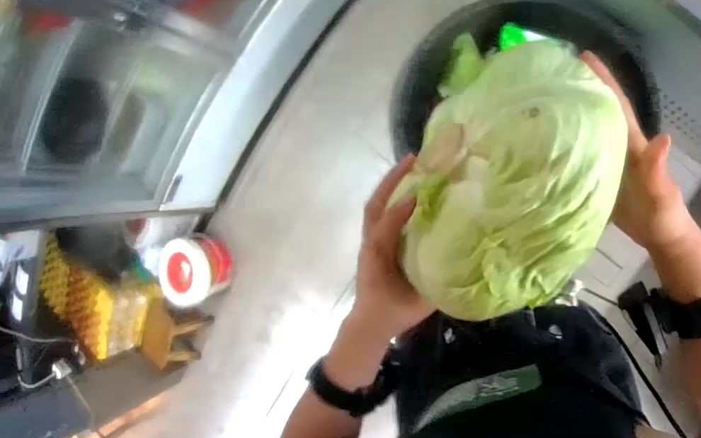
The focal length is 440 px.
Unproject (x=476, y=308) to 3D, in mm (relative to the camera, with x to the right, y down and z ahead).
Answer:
(74, 54, 248)

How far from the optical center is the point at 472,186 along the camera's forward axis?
9.65 inches

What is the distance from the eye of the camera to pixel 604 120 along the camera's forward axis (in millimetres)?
205

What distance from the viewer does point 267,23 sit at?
1.291 m

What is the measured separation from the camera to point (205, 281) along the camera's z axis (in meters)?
1.473

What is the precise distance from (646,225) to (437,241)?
0.504 ft

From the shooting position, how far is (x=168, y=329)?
1.675m

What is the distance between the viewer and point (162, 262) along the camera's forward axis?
5.198ft

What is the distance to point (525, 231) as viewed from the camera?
0.214 metres

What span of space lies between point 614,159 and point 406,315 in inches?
8.26

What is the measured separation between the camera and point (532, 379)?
354mm

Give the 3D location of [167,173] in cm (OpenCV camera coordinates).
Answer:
(-61.6, -15.1, 134.6)

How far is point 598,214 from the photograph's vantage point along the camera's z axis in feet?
0.669

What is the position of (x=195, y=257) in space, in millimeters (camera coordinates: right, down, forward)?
(-579, 126, 1526)
